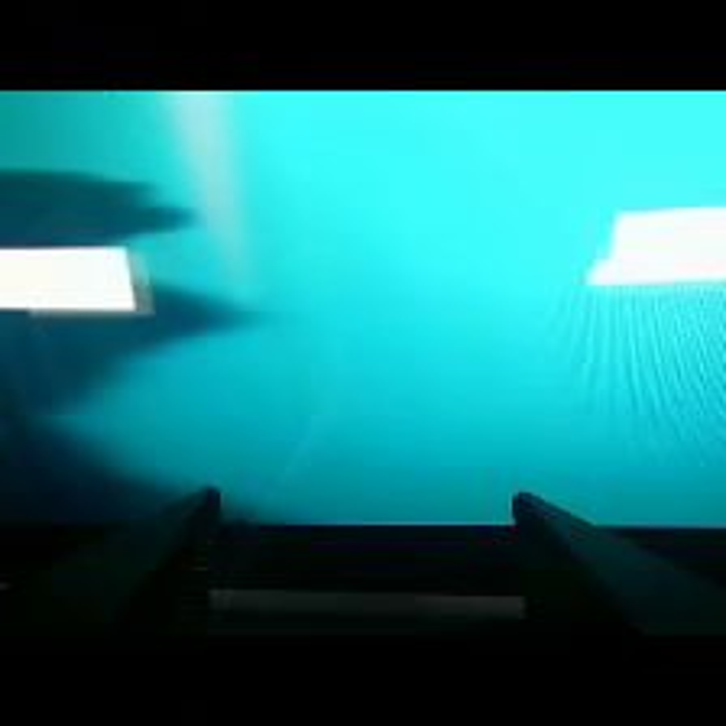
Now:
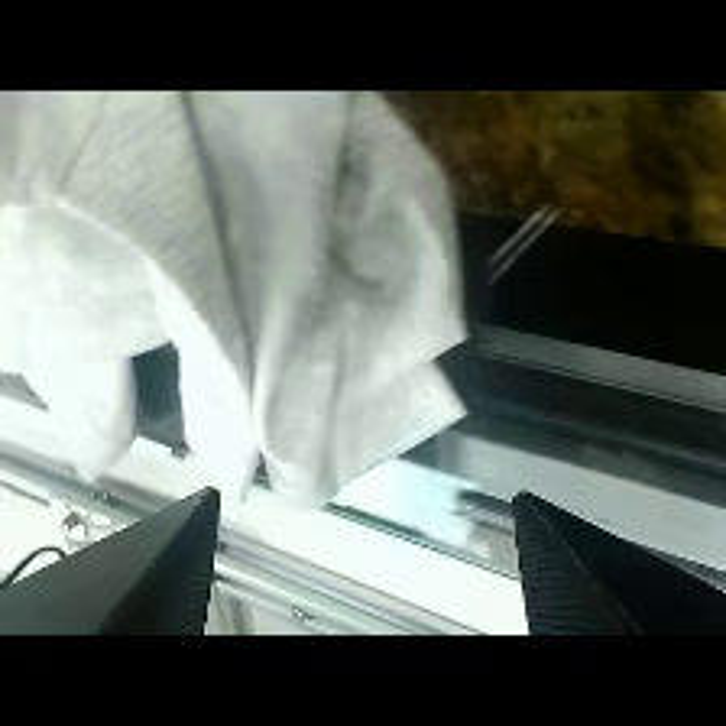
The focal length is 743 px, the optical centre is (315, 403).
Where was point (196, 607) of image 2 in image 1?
on the gripper
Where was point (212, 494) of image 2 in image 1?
on the gripper
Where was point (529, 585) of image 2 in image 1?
on the gripper
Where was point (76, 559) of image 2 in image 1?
on the gripper
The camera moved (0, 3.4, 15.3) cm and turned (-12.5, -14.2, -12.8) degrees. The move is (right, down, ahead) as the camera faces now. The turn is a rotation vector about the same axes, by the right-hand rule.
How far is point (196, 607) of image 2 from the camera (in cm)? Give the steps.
Same point in image 1: it moves with the camera, so can't triangulate
Depth by eye ≈ 15.4 cm
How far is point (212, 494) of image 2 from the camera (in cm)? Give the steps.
Same point in image 1: it moves with the camera, so can't triangulate
Depth by eye ≈ 16.3 cm
